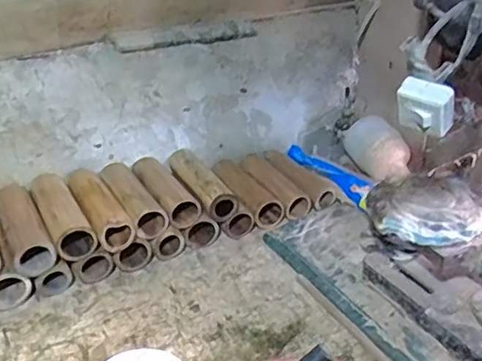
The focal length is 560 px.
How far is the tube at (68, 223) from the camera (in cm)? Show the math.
Opposite edges: (39, 175), (83, 257)
Physical size ≈ 14.2 cm
Apparent size = √((83 − 39)² + (257 − 175)²) = 93 px
Depth = focal length × physical size ÷ apparent size = 560 × 14.2 ÷ 93 = 85.5 cm
